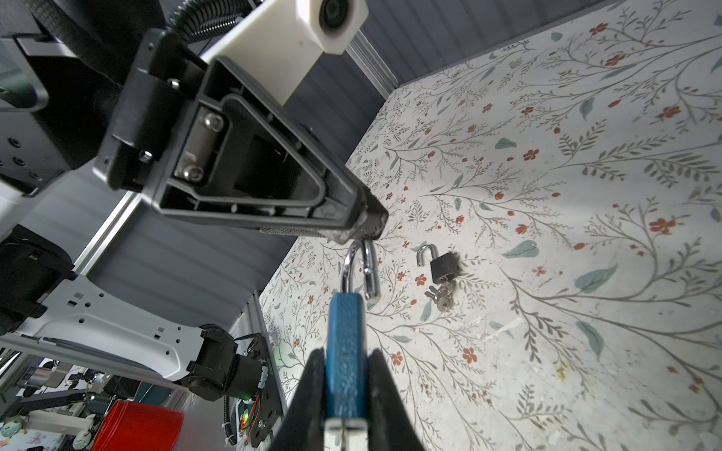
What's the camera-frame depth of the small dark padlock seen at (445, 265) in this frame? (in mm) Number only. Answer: 309
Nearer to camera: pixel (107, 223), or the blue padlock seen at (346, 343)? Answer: blue padlock seen at (346, 343)
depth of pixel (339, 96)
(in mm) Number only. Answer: 766
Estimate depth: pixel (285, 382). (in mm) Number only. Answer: 438
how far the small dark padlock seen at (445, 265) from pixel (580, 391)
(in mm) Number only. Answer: 149
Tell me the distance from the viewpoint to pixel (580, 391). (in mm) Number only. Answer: 185
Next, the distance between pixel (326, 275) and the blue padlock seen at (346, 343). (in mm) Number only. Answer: 446
